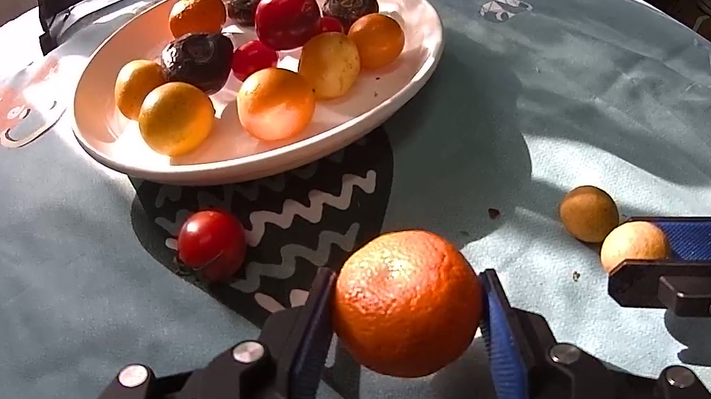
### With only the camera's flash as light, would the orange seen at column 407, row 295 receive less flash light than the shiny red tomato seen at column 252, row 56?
no

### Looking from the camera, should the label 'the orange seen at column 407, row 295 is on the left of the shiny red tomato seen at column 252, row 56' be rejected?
yes

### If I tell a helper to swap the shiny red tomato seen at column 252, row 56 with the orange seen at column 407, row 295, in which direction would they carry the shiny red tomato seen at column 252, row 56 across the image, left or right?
right

